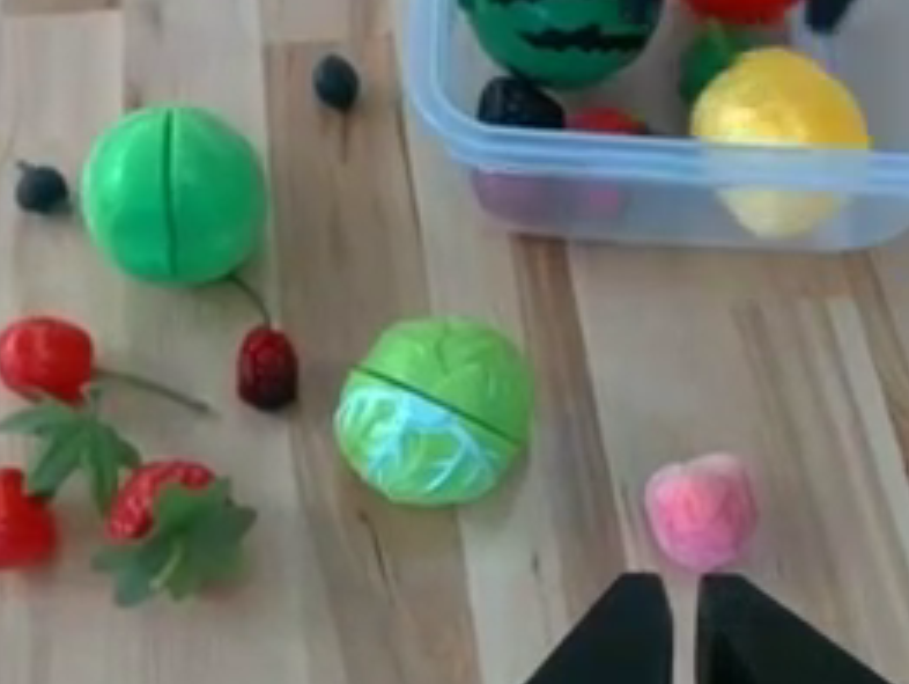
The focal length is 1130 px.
<question>With only leftward moves allowed in the camera's view, which of the green ball at [168, 178] or the yellow fruit at [771, 102] should be moved to close the gap between them?</question>
<answer>the yellow fruit</answer>
<question>If someone pokes the right side of the green ball at [168, 178] from the camera's perspective, does it slide closer or farther with respect to the yellow fruit at [771, 102]?</question>
<answer>farther</answer>
